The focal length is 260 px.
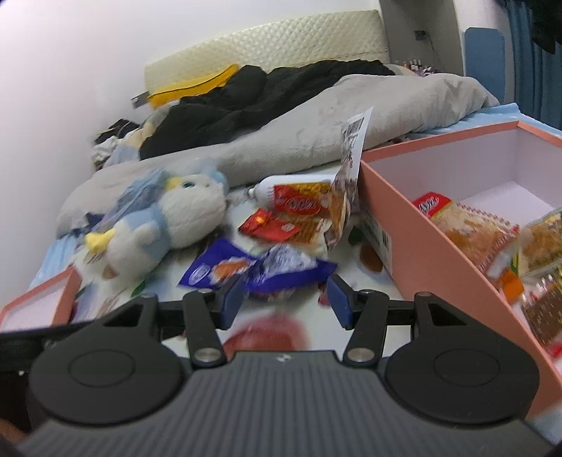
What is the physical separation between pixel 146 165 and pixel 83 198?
233 millimetres

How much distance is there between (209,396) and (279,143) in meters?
0.503

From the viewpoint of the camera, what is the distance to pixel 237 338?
0.249 m

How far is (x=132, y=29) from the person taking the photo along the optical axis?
134.3 centimetres

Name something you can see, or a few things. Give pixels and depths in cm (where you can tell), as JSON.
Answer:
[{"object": "pink box lid", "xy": [42, 302]}, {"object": "blue-purple packet", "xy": [260, 269], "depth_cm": 27.9}, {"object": "red-and-white tube-shaped pack", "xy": [299, 197], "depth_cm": 38.0}, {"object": "small red wrapper", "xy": [270, 225], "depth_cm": 38.3}]

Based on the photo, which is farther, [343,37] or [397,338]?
[343,37]

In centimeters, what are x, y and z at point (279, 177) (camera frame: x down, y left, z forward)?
(-6.7, 1.2, 41.0)

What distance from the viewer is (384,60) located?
1656mm

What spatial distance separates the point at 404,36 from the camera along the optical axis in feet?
5.105

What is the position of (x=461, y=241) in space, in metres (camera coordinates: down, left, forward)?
(0.022, -0.176, 0.220)

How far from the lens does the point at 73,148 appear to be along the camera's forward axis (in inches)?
49.69

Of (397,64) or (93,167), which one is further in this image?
(397,64)

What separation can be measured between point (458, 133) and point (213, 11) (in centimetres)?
195.7

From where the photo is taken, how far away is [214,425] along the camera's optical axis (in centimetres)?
3.4

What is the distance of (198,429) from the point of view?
3.3cm

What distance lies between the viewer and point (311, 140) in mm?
509

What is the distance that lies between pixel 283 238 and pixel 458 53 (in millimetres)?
1992

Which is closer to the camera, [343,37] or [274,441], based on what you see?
[274,441]
